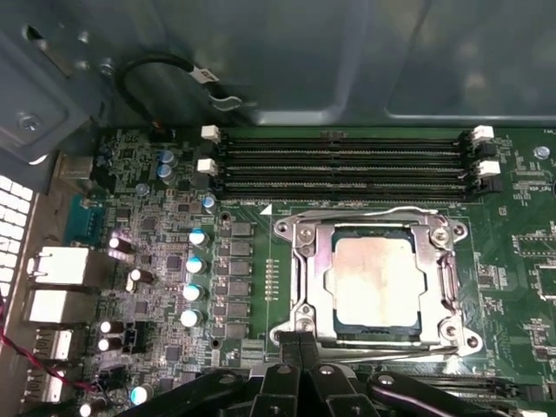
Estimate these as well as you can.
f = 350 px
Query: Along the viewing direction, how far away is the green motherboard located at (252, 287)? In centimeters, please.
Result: About 18.0 cm from the camera.
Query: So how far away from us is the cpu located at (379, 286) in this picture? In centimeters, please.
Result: The camera is 16.9 cm from the cpu located at (379, 286).
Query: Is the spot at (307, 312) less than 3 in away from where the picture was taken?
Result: No.
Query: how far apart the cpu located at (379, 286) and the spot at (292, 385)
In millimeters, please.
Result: About 85 mm.
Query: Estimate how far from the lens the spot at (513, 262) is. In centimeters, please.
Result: Estimated at 17.7 cm.
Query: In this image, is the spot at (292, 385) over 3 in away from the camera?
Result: Yes.
